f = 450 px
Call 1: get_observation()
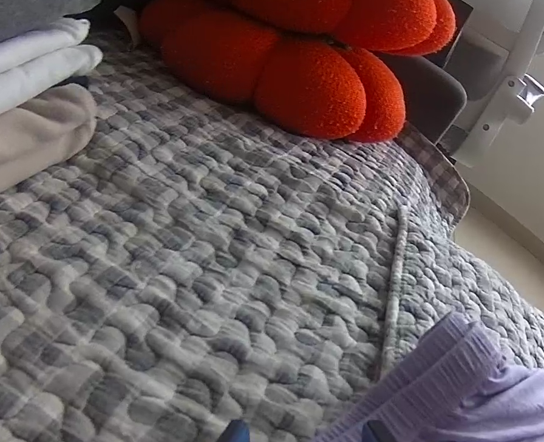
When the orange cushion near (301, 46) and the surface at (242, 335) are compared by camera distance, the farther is the orange cushion near (301, 46).
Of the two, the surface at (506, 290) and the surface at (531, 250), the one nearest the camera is the surface at (506, 290).
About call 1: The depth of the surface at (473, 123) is 91.4 cm.
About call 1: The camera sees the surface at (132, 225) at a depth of 26.6 cm.
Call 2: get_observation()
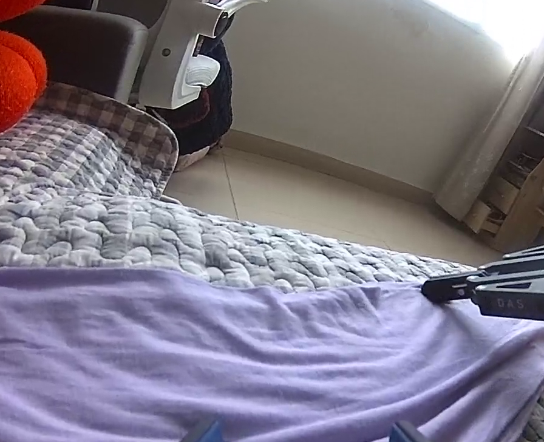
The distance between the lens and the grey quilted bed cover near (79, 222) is 26.0 cm.
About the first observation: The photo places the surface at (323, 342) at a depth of 25.0 cm.
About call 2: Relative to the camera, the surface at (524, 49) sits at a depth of 213.8 cm.
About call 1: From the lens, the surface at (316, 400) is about 21.1 cm away.
